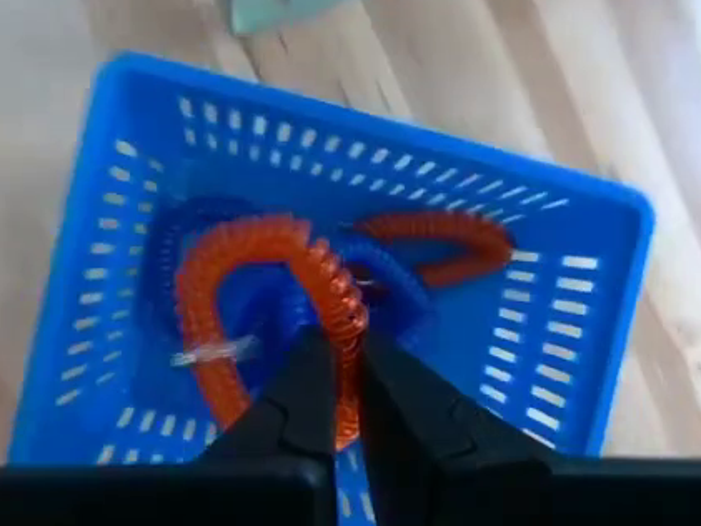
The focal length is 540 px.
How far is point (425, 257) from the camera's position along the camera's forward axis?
0.197 meters

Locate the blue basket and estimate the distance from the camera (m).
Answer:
(140, 172), 0.155 m

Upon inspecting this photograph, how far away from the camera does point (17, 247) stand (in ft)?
0.570

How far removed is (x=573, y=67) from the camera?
211 millimetres

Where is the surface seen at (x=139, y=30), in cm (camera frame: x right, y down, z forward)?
(-7.3, -8.0, 17.9)

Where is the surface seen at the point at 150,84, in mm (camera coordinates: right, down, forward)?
(-49, -44, 128)

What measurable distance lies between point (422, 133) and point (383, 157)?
0.60 inches

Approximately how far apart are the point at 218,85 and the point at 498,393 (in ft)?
0.447

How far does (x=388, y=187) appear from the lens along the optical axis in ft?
0.580

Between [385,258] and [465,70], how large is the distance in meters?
0.080

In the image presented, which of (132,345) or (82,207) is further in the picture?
(132,345)

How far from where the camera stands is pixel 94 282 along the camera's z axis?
139mm

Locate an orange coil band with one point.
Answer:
(255,280)

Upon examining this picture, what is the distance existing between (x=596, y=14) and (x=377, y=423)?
0.198m

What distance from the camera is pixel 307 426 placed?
2.57 inches

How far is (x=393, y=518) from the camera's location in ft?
0.246

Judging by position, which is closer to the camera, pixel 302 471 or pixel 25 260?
pixel 302 471

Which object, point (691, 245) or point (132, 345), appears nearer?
point (132, 345)

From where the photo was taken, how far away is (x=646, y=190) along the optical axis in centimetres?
22.0
